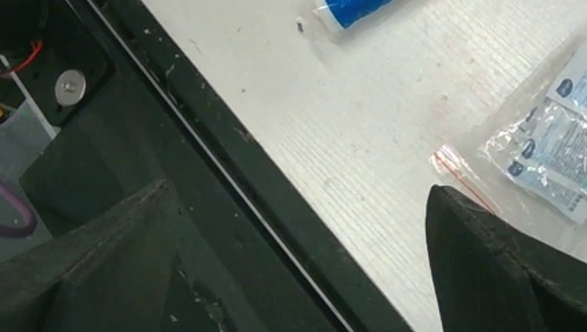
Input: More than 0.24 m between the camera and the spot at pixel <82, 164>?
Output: yes
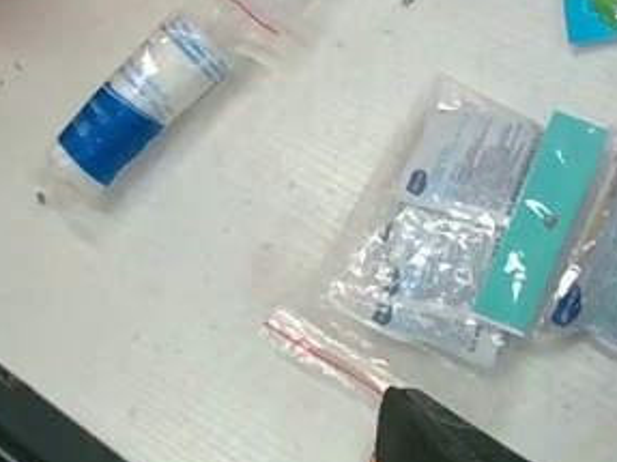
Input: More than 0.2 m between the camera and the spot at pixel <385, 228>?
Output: yes
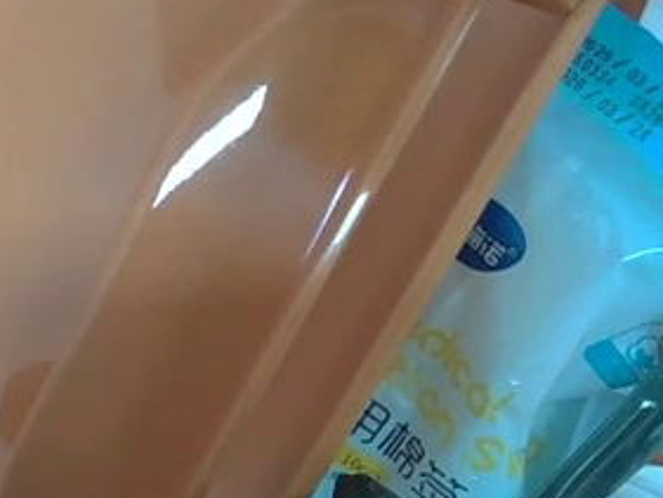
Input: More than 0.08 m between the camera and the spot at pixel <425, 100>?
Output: yes
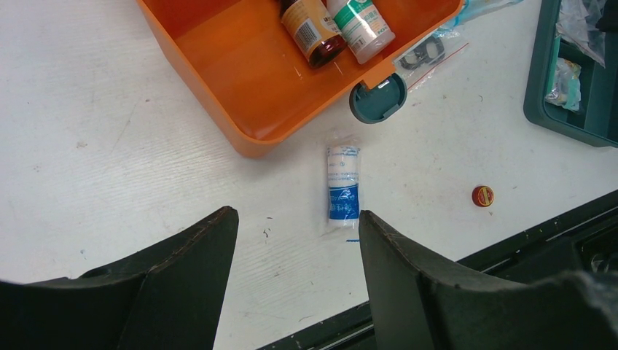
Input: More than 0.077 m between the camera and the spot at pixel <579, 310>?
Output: no
